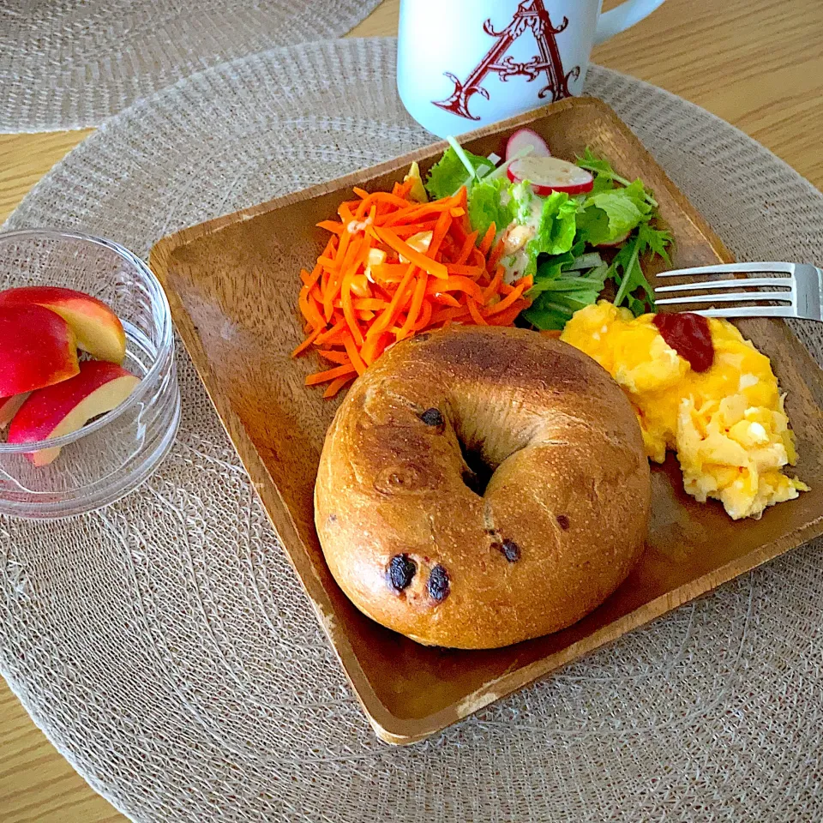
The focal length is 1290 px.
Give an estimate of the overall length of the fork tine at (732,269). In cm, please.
5.0cm
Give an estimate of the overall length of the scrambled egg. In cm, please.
9.6cm
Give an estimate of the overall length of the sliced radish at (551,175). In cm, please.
3.2cm
